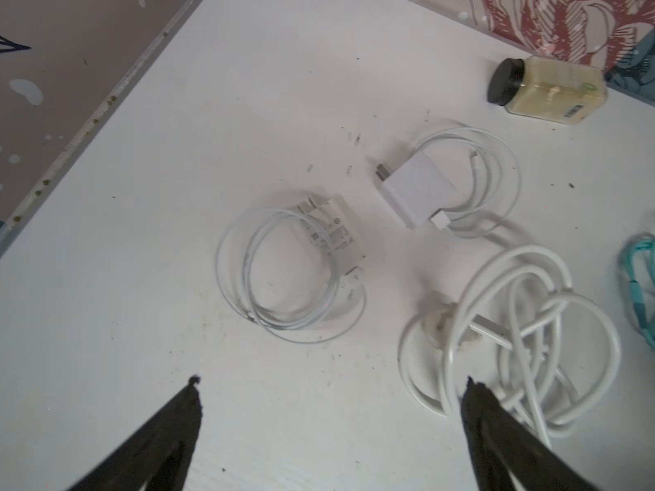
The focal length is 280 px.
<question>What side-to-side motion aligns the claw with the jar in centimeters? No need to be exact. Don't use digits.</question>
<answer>right by twenty-three centimetres</answer>
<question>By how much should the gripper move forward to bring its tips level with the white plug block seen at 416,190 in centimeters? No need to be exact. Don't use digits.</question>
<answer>eighteen centimetres</answer>
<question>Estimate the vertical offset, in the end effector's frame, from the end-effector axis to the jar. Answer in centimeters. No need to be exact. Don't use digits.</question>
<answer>up by nine centimetres</answer>
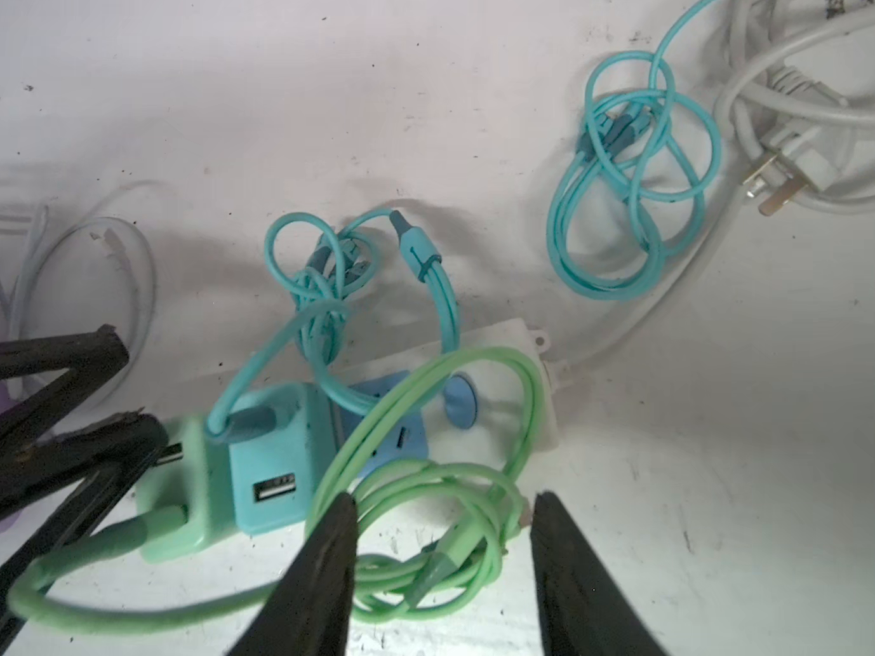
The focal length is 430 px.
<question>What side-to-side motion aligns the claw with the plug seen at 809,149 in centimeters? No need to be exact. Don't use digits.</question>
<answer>right by fifteen centimetres</answer>
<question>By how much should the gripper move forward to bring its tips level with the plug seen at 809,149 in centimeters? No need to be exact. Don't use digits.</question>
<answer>eleven centimetres</answer>
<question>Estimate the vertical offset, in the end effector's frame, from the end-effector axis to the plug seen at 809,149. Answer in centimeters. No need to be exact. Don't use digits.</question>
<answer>up by five centimetres</answer>
